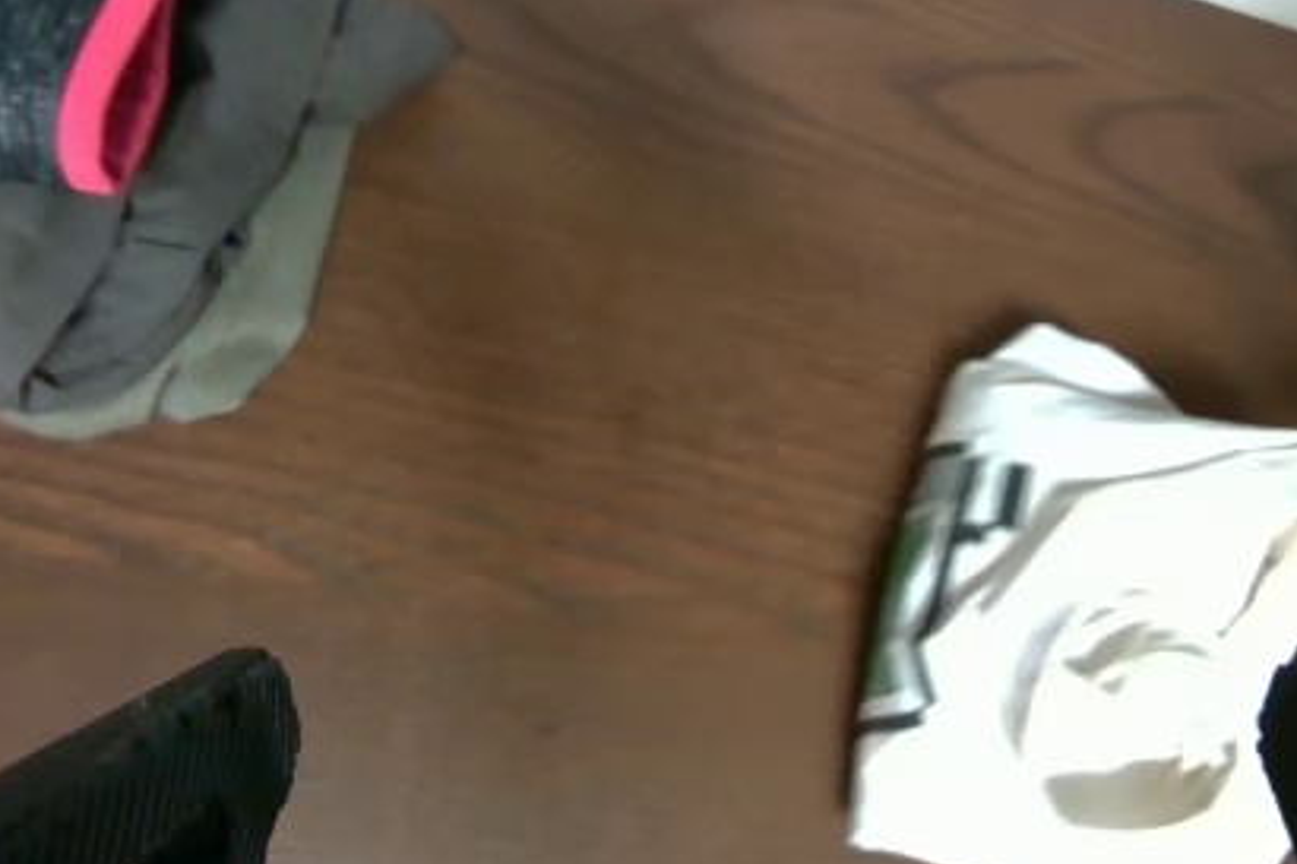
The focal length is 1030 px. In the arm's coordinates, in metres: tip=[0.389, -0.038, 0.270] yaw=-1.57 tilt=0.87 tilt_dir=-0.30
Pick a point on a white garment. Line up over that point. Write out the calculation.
White garment: pixel (1140, 542)
Where the gripper would land: (503, 711)
Gap right in the image ≈ 0.208 m
Gap up in the image ≈ 0.059 m
Image right, in the arm's axes = (cos(yaw), sin(yaw)) = (cos(-1.57), sin(-1.57)) = (0.001, -1.000)
Image up, in the arm's axes = (-sin(yaw), cos(yaw)) = (1.000, 0.001)
Move = gap right × image right + gap up × image up = 0.208 × (0.001, -1.000) + 0.059 × (1.000, 0.001) = (0.059, -0.208) m
New position = tip + move = (0.389, -0.038) + (0.059, -0.208) = (0.448, -0.246) m
Length of the move = √(0.059² + (-0.208)²) = 0.216 m
Already lined up (within 0.02 m)? 0.216 ≥ 0.02, so no
